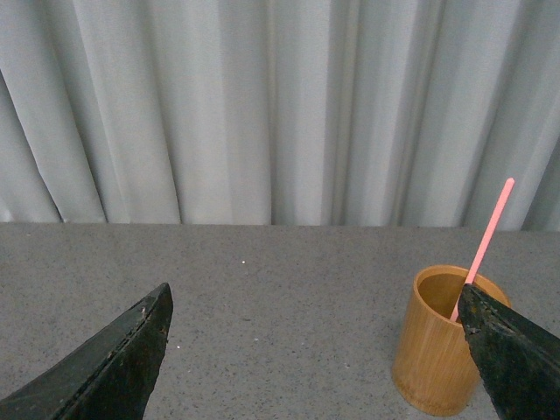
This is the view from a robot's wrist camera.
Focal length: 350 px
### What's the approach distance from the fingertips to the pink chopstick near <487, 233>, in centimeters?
19.7cm along the approach axis.

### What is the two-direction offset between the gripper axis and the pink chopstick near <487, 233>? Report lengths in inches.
The gripper should go 7.3in right and 4.3in down.

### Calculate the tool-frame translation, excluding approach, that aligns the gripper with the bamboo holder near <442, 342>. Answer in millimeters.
Shift 131mm right and 176mm down.

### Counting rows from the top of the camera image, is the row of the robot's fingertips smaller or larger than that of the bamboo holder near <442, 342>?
The row number is smaller for the robot's fingertips.

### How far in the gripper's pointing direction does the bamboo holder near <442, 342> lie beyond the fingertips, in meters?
Around 0.128m to go.

